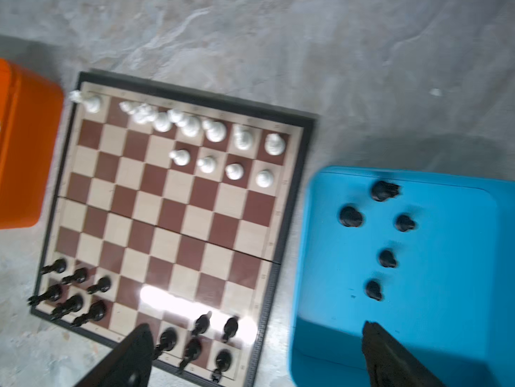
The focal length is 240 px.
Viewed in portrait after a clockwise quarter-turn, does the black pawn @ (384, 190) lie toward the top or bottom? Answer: Bottom
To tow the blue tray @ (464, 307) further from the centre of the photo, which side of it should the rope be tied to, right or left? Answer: Right
